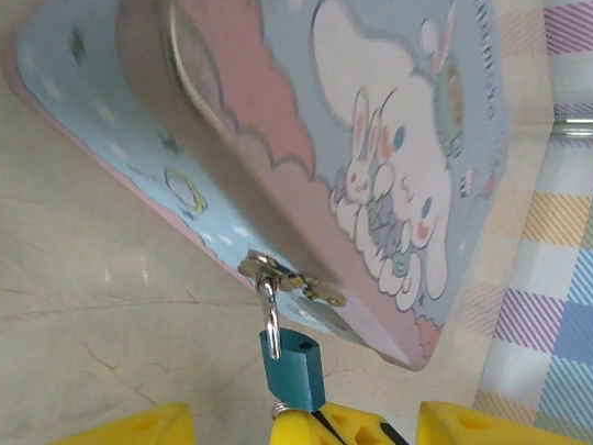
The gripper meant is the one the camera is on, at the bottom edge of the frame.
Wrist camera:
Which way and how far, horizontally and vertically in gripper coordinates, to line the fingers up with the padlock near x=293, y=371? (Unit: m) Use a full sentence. The sideways and vertical offset from the gripper's axis to the padlock near x=293, y=371 is 0.003 m to the left and 0.028 m down.
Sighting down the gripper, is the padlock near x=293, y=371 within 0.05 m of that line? Yes.
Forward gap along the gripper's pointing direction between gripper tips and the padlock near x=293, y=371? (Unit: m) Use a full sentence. Measured along the approach axis, the fingertips are short of the padlock near x=293, y=371 by 0.050 m.
